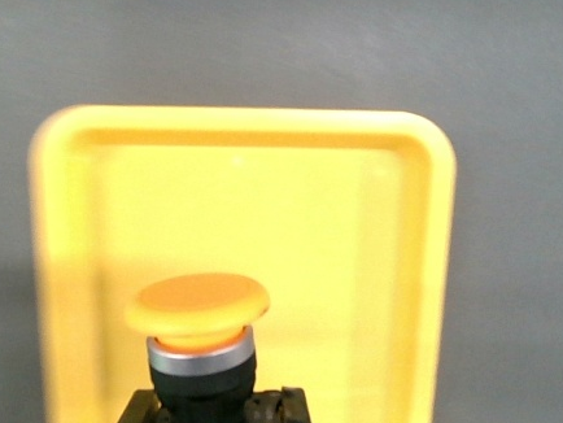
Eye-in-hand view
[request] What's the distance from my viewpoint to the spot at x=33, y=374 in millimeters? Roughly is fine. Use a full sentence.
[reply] The depth of the spot at x=33, y=374 is 356 mm.
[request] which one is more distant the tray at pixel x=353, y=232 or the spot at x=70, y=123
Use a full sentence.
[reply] For the tray at pixel x=353, y=232 versus the spot at x=70, y=123, the deeper object is the tray at pixel x=353, y=232.
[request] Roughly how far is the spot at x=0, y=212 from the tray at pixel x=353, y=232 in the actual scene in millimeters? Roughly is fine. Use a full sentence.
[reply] As the crow flies, the spot at x=0, y=212 to the tray at pixel x=353, y=232 is 249 mm.
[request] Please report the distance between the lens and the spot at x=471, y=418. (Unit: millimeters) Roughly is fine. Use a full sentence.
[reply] The spot at x=471, y=418 has a depth from the camera of 386 mm.
